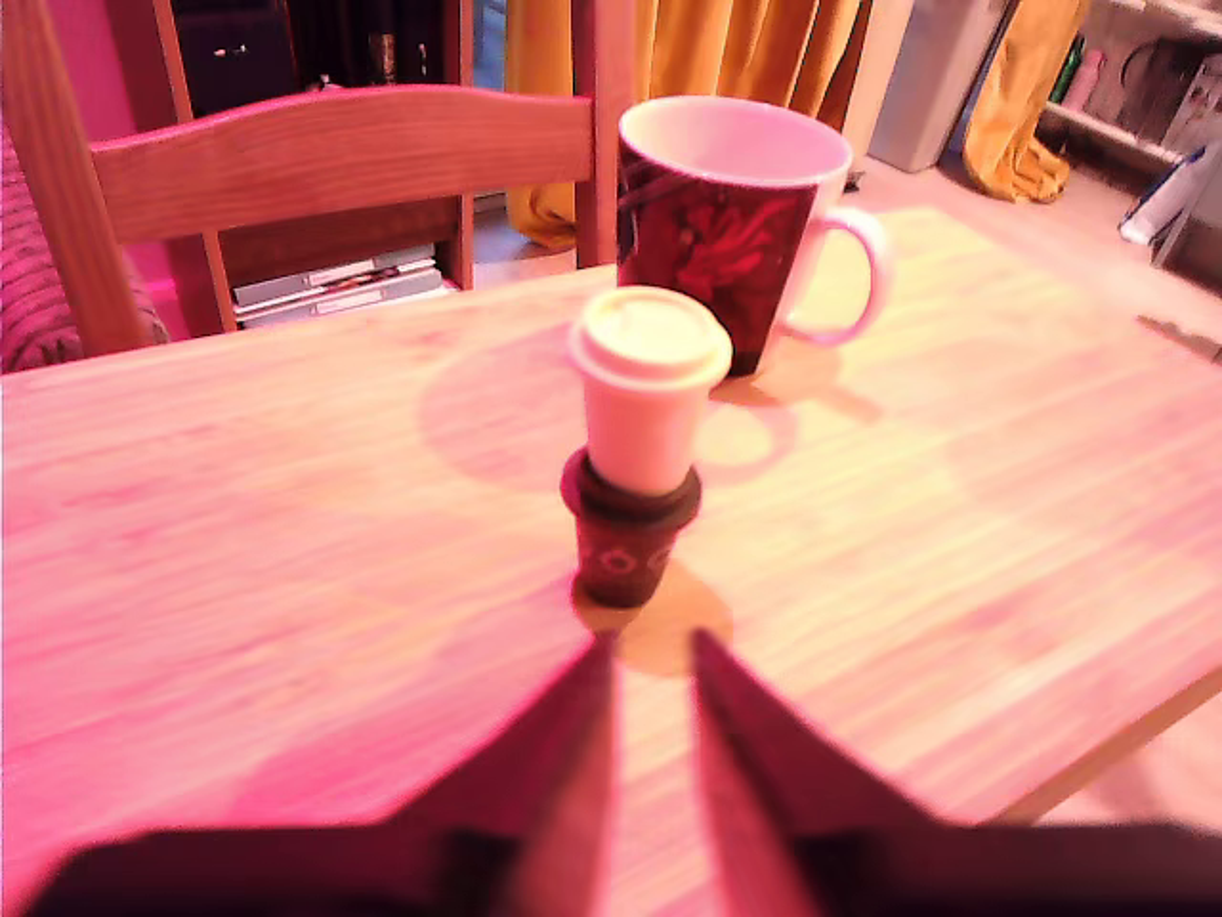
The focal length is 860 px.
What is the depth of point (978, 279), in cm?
41.4
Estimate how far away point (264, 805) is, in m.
0.19
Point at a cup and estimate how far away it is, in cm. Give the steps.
Position in the image: (732, 182)
Edges: (619, 235), (884, 235)
Apparent span = 884 − 619 = 265 px
True span ≈ 9.1 cm
Distance = focal length × true span ÷ apparent span = 860 × 9.1 ÷ 265 = 29.5 cm
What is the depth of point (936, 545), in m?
0.27
